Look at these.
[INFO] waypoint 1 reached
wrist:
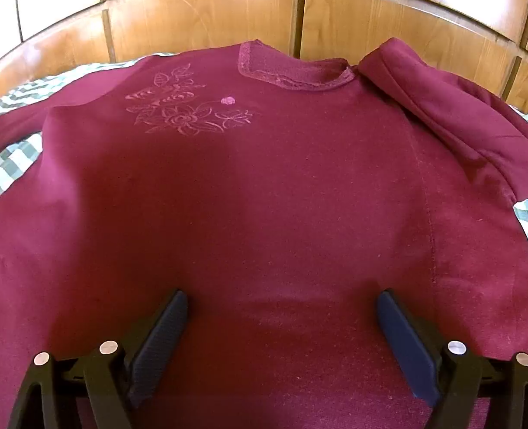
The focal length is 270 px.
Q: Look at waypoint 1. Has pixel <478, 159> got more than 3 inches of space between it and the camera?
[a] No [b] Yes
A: b
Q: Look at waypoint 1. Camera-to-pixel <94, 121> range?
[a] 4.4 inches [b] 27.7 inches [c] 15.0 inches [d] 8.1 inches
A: d
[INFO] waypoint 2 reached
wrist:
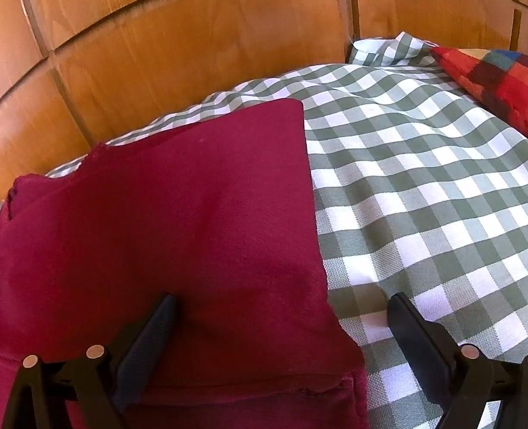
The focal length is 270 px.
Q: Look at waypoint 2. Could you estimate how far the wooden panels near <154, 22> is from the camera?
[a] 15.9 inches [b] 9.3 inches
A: b
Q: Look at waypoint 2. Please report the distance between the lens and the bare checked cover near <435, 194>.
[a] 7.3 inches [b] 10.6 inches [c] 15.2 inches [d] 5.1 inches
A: d
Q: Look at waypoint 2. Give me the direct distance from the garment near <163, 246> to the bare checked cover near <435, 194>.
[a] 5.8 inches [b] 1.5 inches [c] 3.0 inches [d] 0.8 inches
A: a
